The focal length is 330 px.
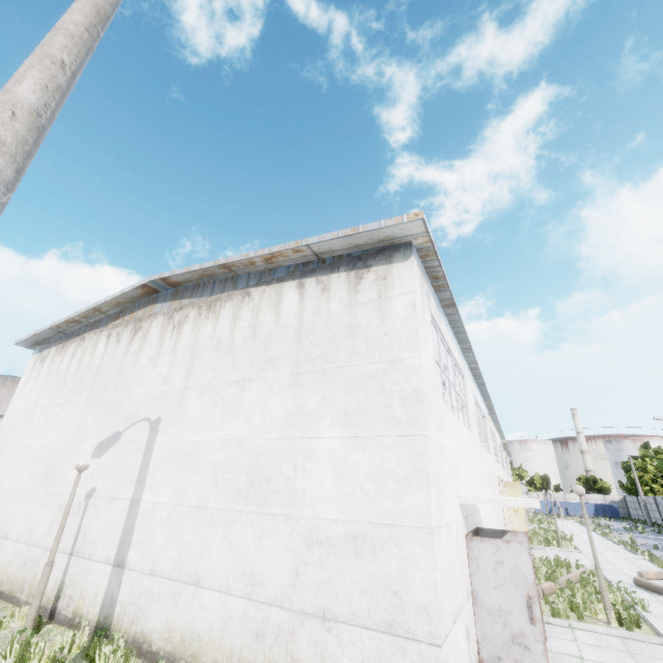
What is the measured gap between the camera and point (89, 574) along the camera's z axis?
7691mm

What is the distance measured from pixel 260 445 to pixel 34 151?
5.76 meters

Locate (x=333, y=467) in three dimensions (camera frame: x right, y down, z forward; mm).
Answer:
(28, 2450, 5961)

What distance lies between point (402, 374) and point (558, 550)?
78.5 feet

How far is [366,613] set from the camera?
4.85 meters

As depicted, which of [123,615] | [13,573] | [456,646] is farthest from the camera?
[13,573]

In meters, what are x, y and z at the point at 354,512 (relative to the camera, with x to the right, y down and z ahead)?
(0.39, 2.99, 5.48)

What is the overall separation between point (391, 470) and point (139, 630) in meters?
6.03

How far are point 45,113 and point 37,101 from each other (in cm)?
9

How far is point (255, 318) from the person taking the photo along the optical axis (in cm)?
848

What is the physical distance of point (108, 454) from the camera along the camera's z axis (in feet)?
29.9

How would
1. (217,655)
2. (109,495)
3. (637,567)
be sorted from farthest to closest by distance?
(637,567) → (109,495) → (217,655)

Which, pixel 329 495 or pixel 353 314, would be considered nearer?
pixel 329 495

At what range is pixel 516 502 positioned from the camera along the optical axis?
21.7ft

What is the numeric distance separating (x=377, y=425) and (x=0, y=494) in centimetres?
1327

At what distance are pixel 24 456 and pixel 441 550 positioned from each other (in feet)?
44.3

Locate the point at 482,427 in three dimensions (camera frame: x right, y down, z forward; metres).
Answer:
(7.48, 4.76, 16.45)

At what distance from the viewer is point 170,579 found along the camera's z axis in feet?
21.7

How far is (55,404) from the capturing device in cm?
1155

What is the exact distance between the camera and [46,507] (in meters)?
9.48

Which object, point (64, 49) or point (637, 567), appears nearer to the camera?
point (64, 49)

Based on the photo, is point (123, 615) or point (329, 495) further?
point (123, 615)

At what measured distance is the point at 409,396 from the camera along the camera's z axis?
5.82 metres
